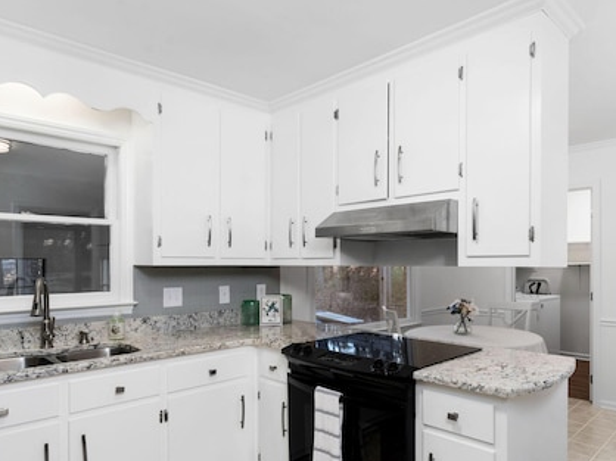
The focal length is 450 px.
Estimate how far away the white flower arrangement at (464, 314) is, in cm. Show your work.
Edges: (462, 298), (462, 334)
Actual size ≈ 26.3 cm
Size in pixels = 334 − 298 = 36 px
Depth = focal length × actual size ÷ size in pixels = 450 × 26.3 ÷ 36 = 328.8 cm
